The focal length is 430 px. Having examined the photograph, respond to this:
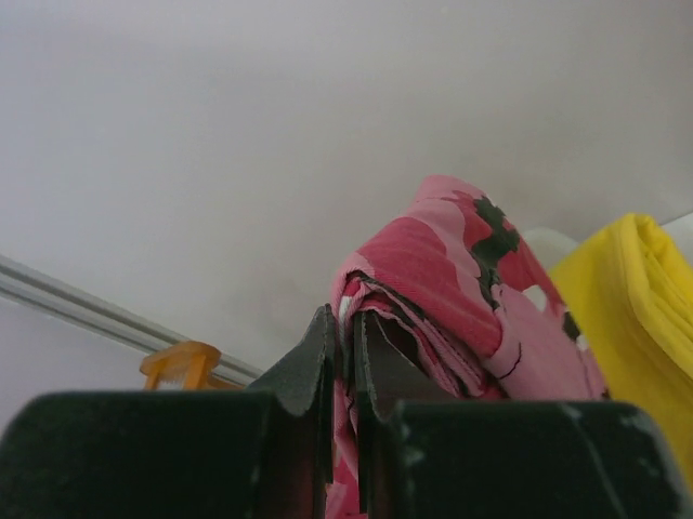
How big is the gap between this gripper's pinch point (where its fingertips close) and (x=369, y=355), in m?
0.05

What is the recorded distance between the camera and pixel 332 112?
1.168 ft

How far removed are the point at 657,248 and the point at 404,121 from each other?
22.1 cm

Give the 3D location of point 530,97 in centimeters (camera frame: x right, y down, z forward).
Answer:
(14.8, -13.6, 35.2)

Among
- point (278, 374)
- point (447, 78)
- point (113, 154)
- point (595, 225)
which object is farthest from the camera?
point (595, 225)

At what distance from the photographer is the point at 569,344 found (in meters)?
0.19

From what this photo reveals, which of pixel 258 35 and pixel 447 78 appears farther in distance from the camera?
pixel 447 78

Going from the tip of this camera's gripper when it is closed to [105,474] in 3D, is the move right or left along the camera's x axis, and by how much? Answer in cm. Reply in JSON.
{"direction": "left", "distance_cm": 1.7}

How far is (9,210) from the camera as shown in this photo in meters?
0.42

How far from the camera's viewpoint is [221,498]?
3.0 centimetres

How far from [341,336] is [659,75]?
14.89 inches

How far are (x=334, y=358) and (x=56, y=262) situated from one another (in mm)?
507

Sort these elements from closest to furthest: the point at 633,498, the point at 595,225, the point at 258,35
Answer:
the point at 633,498, the point at 258,35, the point at 595,225

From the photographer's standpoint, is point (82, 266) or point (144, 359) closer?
point (144, 359)

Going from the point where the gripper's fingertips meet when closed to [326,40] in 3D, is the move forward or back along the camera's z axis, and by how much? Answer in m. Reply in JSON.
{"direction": "forward", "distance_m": 0.161}

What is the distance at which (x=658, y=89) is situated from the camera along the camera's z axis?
1.149 ft

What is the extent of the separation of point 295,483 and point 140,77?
0.36m

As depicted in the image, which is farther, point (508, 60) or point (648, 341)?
point (508, 60)

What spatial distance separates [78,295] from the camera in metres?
0.51

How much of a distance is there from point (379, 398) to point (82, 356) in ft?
1.80

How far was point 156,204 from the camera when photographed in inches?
16.69

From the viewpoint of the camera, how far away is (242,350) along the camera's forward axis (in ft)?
2.14

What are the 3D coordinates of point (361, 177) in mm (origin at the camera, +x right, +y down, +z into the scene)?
(8, -80, 409)

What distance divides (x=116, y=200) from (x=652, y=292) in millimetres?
469

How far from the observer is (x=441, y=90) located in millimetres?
343

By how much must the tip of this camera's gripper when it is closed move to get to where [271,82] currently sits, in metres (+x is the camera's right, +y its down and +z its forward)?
(-0.063, -0.159, 0.184)

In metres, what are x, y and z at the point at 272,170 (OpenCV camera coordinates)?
(-0.075, -0.085, 0.398)
